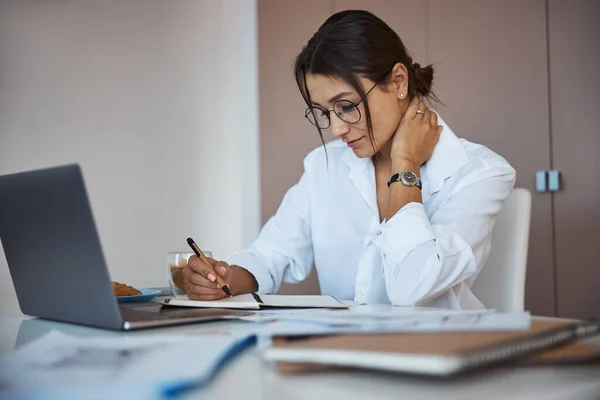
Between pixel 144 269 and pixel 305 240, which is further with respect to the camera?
pixel 144 269

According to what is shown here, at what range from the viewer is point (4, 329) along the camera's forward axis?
1.06 meters

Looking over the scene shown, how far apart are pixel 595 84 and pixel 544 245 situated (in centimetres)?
71

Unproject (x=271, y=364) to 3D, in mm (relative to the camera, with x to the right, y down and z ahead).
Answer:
(-28, 162, 658)

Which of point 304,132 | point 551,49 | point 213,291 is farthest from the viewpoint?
point 304,132

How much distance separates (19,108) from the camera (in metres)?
3.43

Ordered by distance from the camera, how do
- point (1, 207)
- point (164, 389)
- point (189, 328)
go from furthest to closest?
point (1, 207)
point (189, 328)
point (164, 389)

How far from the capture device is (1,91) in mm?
3398

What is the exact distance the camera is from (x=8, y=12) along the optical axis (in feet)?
11.3

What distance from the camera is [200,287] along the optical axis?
1.36 meters

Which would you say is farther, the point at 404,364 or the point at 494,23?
the point at 494,23

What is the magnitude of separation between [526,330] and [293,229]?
1.33 m

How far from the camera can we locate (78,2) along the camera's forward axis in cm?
361

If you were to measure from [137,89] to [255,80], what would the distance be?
69 centimetres

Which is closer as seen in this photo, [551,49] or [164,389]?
[164,389]

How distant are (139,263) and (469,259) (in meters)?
2.70

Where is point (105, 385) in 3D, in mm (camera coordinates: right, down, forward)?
(-158, 151, 542)

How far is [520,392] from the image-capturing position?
542 millimetres

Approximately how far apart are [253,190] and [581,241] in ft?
5.52

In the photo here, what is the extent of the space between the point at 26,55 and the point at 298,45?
1415 mm

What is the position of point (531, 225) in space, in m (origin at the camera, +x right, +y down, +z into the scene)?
(1.02, 0.11, 2.94)

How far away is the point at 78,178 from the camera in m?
0.83

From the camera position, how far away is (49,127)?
138 inches
